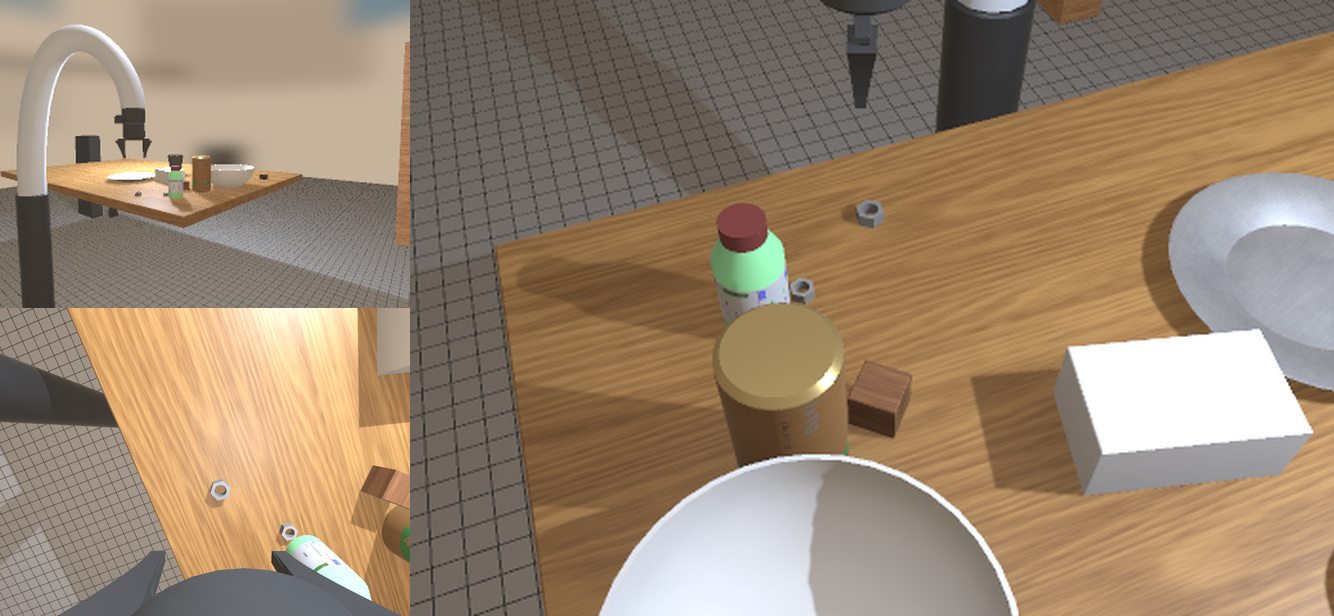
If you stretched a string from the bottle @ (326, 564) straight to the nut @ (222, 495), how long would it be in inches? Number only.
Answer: 4
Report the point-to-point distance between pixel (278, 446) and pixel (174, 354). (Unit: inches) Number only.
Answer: 6
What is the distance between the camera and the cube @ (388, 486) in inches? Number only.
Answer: 8
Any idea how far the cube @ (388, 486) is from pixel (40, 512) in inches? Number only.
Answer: 45
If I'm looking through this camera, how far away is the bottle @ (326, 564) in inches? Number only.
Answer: 8
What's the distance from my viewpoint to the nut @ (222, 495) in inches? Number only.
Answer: 9
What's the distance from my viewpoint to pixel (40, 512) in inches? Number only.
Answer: 37
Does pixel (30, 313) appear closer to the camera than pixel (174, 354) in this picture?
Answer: No.
